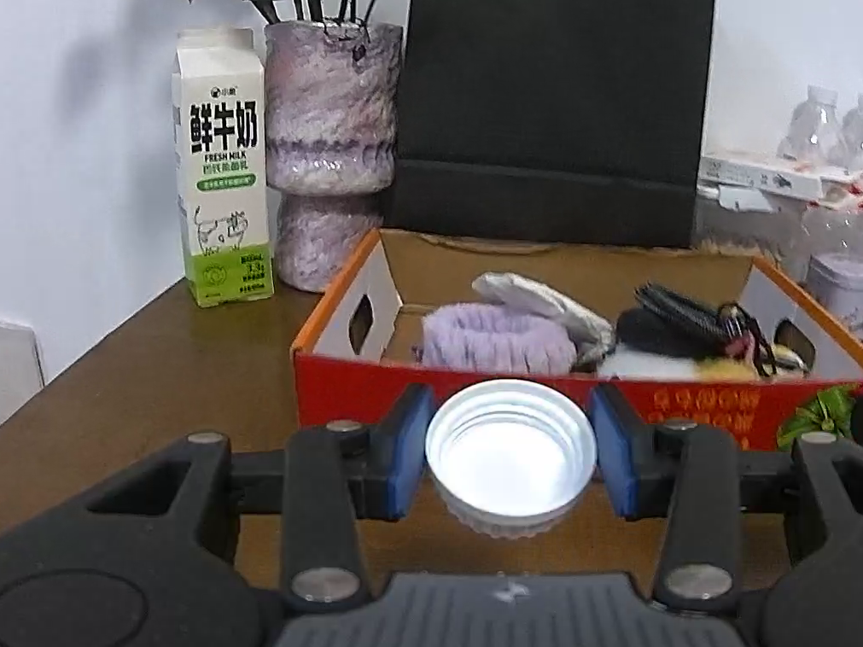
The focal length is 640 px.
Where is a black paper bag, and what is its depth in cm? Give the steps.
Position in the image: (556, 91)
Edges: (402, 64), (706, 97)
Size in pixels = √((706 − 402)² + (97 − 64)²) = 306 px
Physical size ≈ 25.1 cm
Distance from the camera = focal length × physical size ÷ size in pixels = 640 × 25.1 ÷ 306 = 52.5 cm
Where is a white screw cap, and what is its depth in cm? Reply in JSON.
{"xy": [509, 456], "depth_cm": 13.5}
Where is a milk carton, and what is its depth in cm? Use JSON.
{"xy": [221, 185], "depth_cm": 48.7}
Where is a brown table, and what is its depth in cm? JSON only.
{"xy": [114, 399], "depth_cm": 35.0}
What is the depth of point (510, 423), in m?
0.141
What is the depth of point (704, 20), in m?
0.478
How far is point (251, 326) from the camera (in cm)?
47.9
